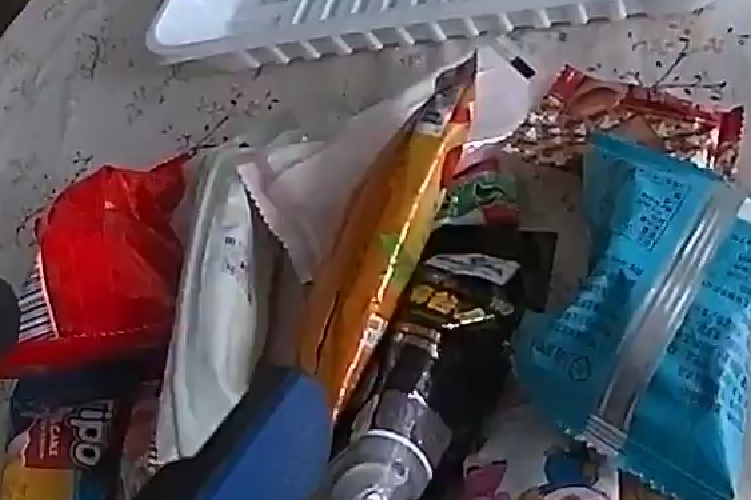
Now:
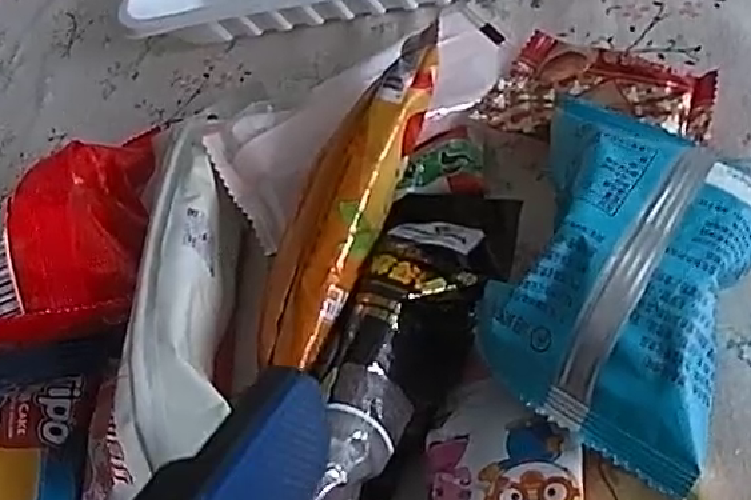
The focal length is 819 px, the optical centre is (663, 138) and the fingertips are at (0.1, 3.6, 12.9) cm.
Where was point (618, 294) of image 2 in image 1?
[657, 326]
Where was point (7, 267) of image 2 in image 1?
[41, 290]
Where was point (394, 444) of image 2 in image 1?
[433, 469]
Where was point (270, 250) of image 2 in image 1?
[305, 278]
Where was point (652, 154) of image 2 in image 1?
[686, 189]
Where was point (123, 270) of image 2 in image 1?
[158, 295]
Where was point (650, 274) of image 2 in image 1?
[687, 306]
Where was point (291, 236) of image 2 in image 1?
[330, 266]
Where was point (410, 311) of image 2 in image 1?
[449, 340]
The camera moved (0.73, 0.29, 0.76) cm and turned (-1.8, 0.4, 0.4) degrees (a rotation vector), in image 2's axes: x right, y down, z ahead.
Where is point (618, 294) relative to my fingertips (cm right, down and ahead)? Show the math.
In image 1: (657, 326)
Lens distortion: small
Corrected for the turn = (657, 326) rotated by (1.8, -0.4, -0.4) degrees = (653, 299)
Disparity in x = 653 - 618 = 35 px
Pixels from centre = 653 - 663 = -10 px
Depth = (focal length * move right - pixels from centre * move ahead) / disparity = (819 * 0.73 - (-10) * 0.76) / 35 = (597.87 - (-7.6)) / 35 = 605.47 / 35 = 17.3 cm
Right of the camera = (x - centre x) * depth / focal length = (618 - 663) * 17.3 / 819 = -1.0 cm
Down from the camera = (y - centre y) * depth / focal length = (294 - 138) * 17.3 / 819 = 3.3 cm
From the fingertips = (right, down, depth) - fingertips = (-1.0, 3.3, 17.3) - (0.1, 3.6, 12.9) = (-1.1, -0.3, 4.4) cm
Is that point where the fingertips would close? no
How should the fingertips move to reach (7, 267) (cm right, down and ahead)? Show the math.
In image 1: (41, 290)
Lens distortion: too large to triangulate
Depth ≈ 18.5 cm
Right of the camera ≈ -19.7 cm
Down from the camera ≈ 3.9 cm
From the fingertips = (right, down, depth) - fingertips = (-19.7, 3.9, 18.5) - (0.1, 3.6, 12.9) = (-19.8, 0.3, 5.6) cm
Is that point where the fingertips would close? no
